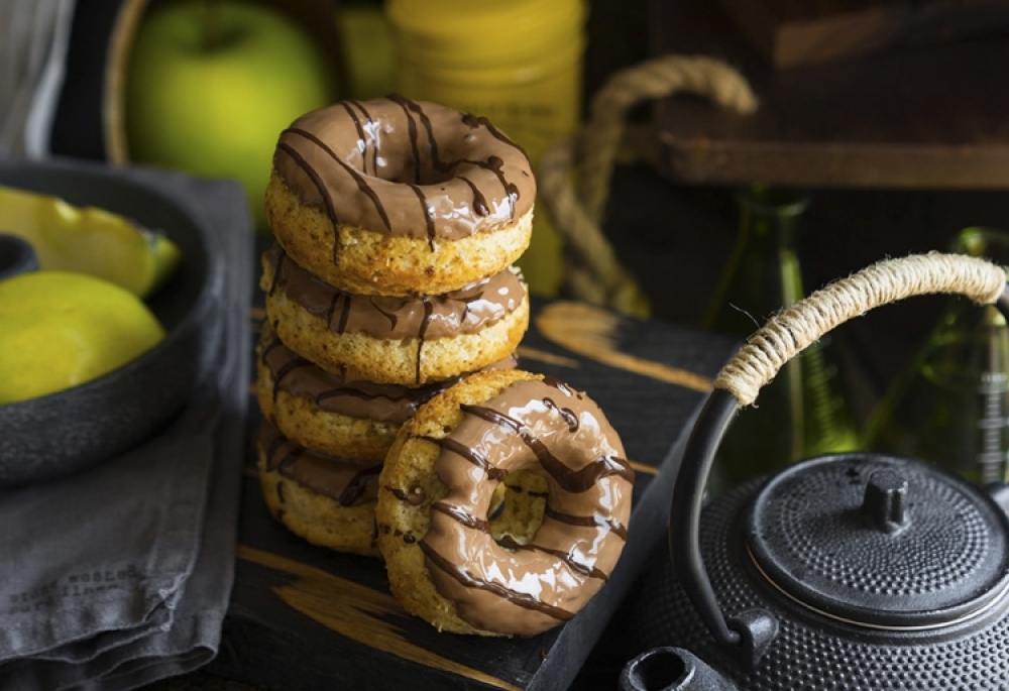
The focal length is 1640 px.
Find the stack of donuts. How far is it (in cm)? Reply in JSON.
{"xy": [422, 370], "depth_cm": 46.6}
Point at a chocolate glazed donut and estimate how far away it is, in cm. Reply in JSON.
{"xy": [400, 196], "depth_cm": 44.1}
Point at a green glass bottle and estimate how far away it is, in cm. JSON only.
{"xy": [804, 377], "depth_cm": 67.5}
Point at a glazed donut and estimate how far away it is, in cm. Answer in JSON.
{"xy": [464, 493], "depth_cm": 44.2}
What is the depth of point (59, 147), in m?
0.76
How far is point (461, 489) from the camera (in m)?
0.44
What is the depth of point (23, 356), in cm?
51.3
